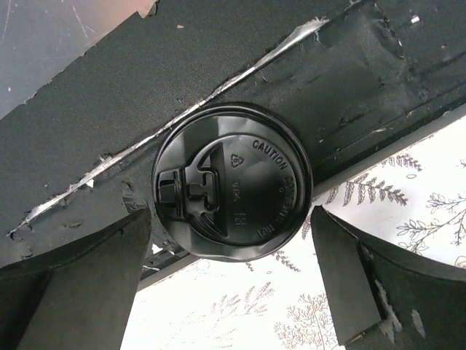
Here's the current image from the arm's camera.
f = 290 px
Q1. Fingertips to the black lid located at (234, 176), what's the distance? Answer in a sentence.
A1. Distance from the claw tips to the black lid located at (234, 176) is estimated at 0.020 m.

